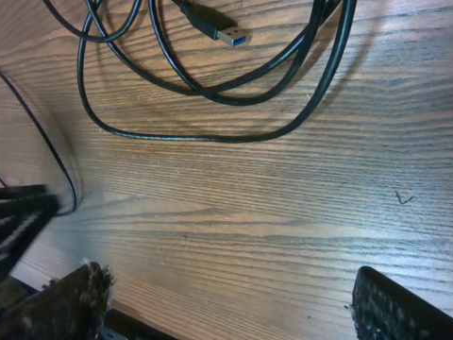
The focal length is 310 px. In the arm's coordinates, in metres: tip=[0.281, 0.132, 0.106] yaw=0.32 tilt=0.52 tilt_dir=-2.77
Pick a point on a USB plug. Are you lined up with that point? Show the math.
USB plug: at (209, 20)
Spot straight below the gripper: (332, 152)
Offset right in the picture ≈ -0.082 m
Offset up in the picture ≈ 0.074 m
Picture right, in the arm's axes = (cos(yaw), sin(yaw)) = (cos(0.32), sin(0.32)) = (0.949, 0.315)
Picture up, in the arm's axes = (-sin(yaw), cos(yaw)) = (-0.315, 0.949)
Move = offset right × picture right + offset up × picture up = -0.082 × (0.949, 0.315) + 0.074 × (-0.315, 0.949) = (-0.101, 0.044) m
Goal = tip + move = (0.281, 0.132) + (-0.101, 0.044) = (0.180, 0.176) m
Length of the move = √((-0.101)² + 0.044²) = 0.110 m
Lined up (within 0.02 m)? 0.110 ≥ 0.02, so no
